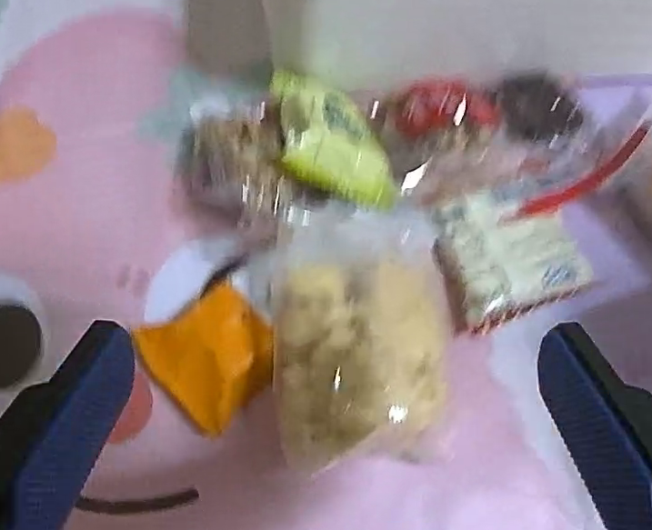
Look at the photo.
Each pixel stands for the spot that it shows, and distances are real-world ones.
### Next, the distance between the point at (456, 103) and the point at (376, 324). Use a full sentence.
As the crow flies, the point at (456, 103) to the point at (376, 324) is 0.104 m.

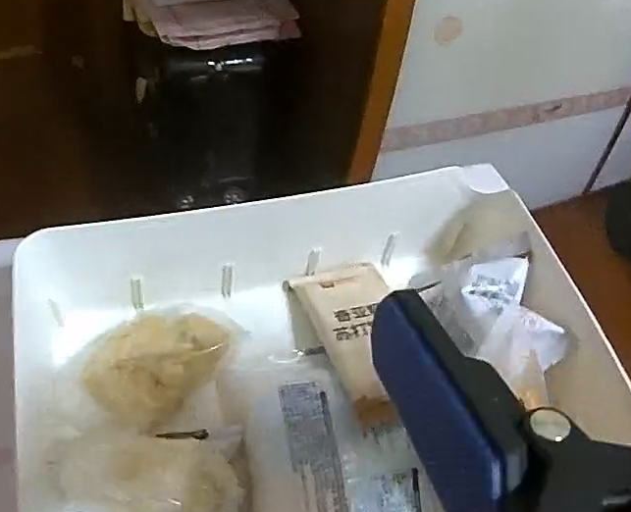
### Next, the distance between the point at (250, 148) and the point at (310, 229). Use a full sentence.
As the crow flies, the point at (250, 148) to the point at (310, 229) is 0.876 m.

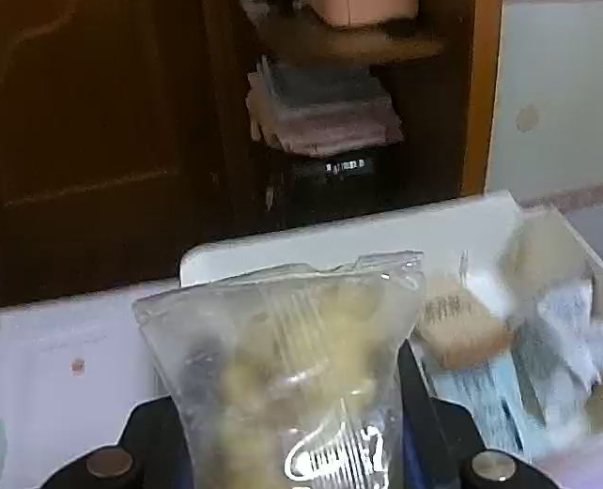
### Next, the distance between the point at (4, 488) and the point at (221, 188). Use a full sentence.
As the crow flies, the point at (4, 488) to the point at (221, 188) is 1.312 m.

